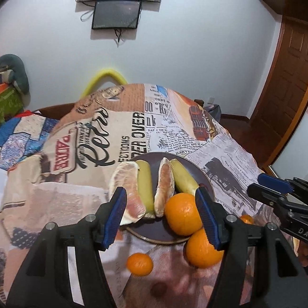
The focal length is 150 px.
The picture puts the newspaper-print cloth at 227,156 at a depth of 37.3 centimeters.
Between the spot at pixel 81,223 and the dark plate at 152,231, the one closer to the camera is the spot at pixel 81,223.
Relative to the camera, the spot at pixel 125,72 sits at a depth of 123.7 centimeters.
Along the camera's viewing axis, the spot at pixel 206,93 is 162.6 centimeters out.
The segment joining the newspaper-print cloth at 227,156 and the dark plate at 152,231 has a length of 29.2 centimeters.
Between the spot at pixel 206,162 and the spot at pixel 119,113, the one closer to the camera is the spot at pixel 206,162.
